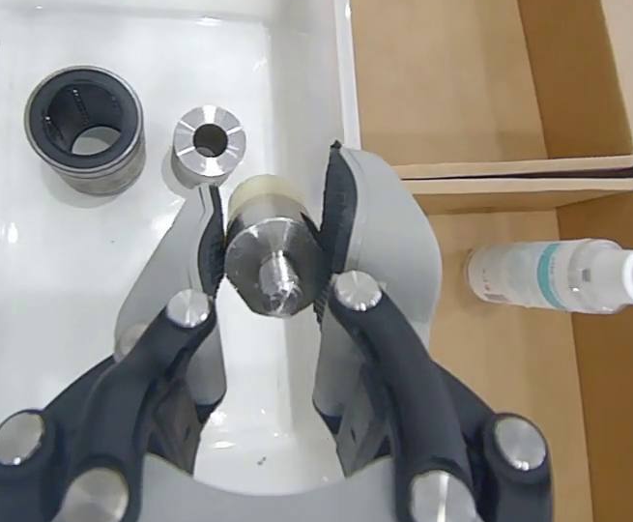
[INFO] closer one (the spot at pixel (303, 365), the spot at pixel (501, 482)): the spot at pixel (501, 482)
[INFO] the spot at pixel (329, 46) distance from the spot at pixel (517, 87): 8.3 in
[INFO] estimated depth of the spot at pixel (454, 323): 13.1 in
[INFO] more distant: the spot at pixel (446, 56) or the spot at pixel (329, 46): the spot at pixel (446, 56)
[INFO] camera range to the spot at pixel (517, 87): 14.0 in
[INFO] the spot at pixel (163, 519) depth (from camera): 2.4 in
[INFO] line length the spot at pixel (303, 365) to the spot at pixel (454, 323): 4.4 in
